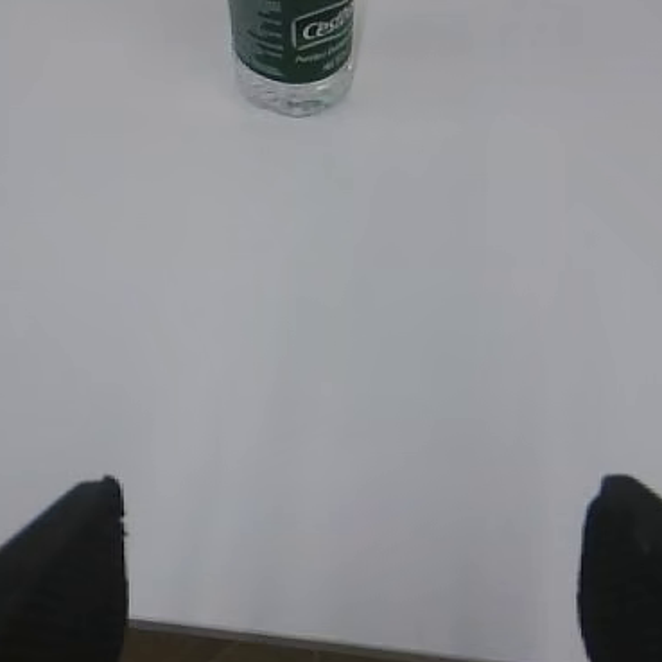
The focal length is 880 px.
My hand camera: how far up or down to the bottle seen at (293,11) from my aim?
=> Up 3.8 cm
In the approach direction, what's the distance between the fingertips and the bottle seen at (293,11)?
=> About 29.9 cm
what's the side-to-side gap from the fingers to the bottle seen at (293,11)
=> Left 1.8 cm
